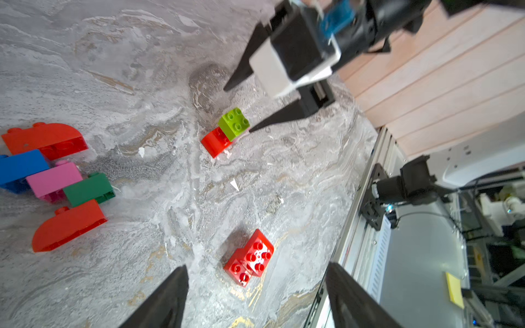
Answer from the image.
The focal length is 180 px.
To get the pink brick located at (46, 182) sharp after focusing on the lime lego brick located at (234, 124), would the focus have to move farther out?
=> No.
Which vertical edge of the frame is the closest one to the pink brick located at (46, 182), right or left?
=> Left.
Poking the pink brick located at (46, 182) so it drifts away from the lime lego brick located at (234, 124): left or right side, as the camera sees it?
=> Right.
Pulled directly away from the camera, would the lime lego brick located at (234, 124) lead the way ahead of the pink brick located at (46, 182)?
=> Yes.
